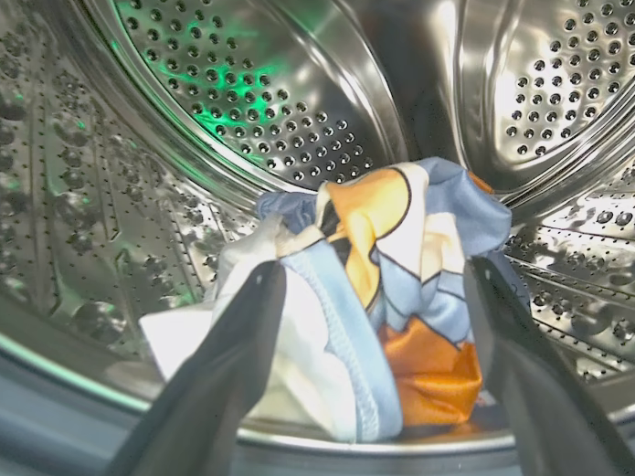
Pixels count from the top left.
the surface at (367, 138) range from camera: 41.4 cm
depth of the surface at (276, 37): 38.3 cm
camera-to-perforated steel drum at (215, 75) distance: 40.0 cm
